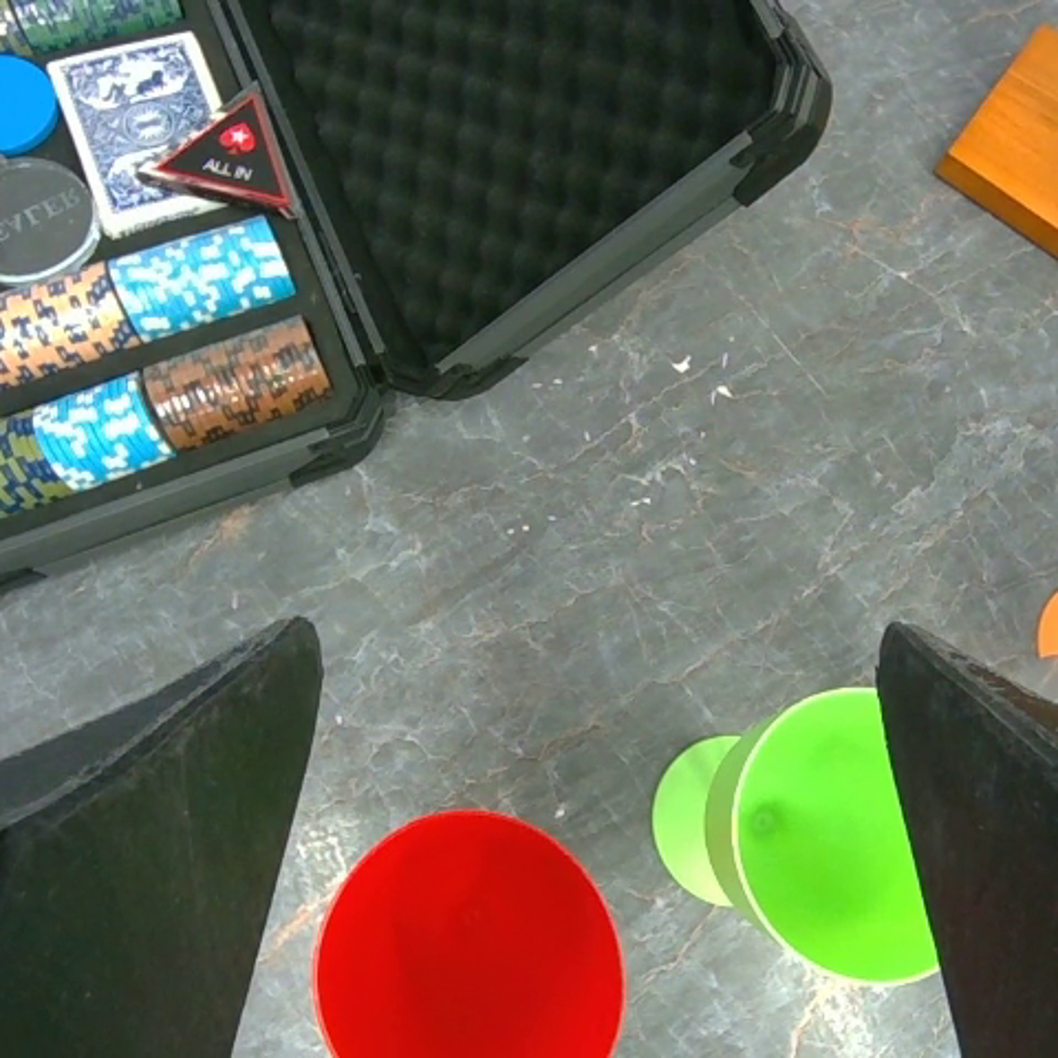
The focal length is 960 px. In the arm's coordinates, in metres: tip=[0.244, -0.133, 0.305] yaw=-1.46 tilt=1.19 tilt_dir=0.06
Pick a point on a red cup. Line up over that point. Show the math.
Red cup: at (466, 953)
Where the gripper would land: (533, 768)
Offset right in the picture ~ -0.024 m
Offset up in the picture ~ -0.061 m
Picture right, in the arm's axes = (cos(yaw), sin(yaw)) = (cos(-1.46), sin(-1.46)) = (0.111, -0.994)
Picture up, in the arm's axes = (-sin(yaw), cos(yaw)) = (0.994, 0.111)
Move = offset right * picture right + offset up * picture up = -0.024 * (0.111, -0.994) + (-0.061) * (0.994, 0.111) = (-0.063, 0.017) m
Goal = tip + move = (0.244, -0.133) + (-0.063, 0.017) = (0.181, -0.116) m
Length of the move = sqrt((-0.063)**2 + 0.017**2) = 0.065 m
Lined up before moving (within 0.02 m)? 0.065 >= 0.02, so no
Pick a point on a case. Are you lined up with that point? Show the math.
Case: at (525, 137)
Where the gripper would land: (533, 768)
Offset right in the picture ~ -0.011 m
Offset up in the picture ~ 0.249 m
Picture right, in the arm's axes = (cos(yaw), sin(yaw)) = (cos(-1.46), sin(-1.46)) = (0.111, -0.994)
Picture up, in the arm's axes = (-sin(yaw), cos(yaw)) = (0.994, 0.111)
Move = offset right * picture right + offset up * picture up = -0.011 * (0.111, -0.994) + 0.249 * (0.994, 0.111) = (0.246, 0.039) m
Goal = tip + move = (0.244, -0.133) + (0.246, 0.039) = (0.490, -0.094) m
Length of the move = sqrt(0.246**2 + 0.039**2) = 0.249 m
Lined up (within 0.02 m)? 0.249 >= 0.02, so no
